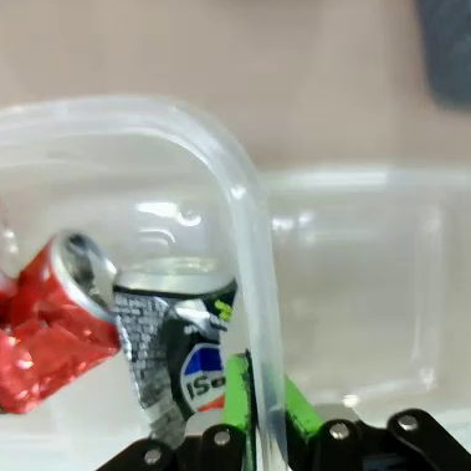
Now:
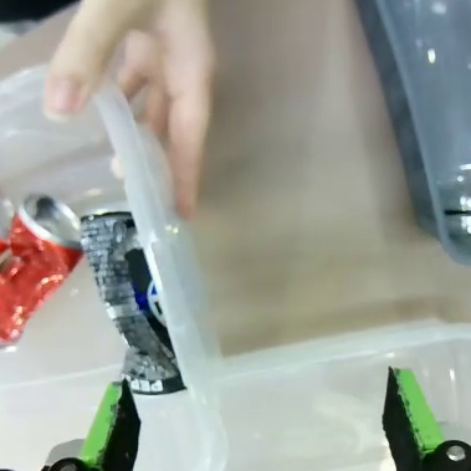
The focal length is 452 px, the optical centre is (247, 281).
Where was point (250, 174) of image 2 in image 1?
[262, 17]
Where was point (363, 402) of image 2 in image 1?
[348, 289]
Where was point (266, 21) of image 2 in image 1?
out of view
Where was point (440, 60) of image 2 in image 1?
out of view
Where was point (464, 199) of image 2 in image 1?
out of view
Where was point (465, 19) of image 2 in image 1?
out of view
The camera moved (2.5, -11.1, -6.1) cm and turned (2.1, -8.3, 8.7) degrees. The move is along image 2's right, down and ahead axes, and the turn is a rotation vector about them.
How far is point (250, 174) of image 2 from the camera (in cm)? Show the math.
Match in image 1: (262, 17)
Lens distortion: too large to triangulate
Depth by eye ≈ 39.0 cm
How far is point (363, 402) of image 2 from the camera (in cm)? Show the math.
Match in image 1: (348, 289)
Lens distortion: too large to triangulate
Depth by eye ≈ 40.8 cm
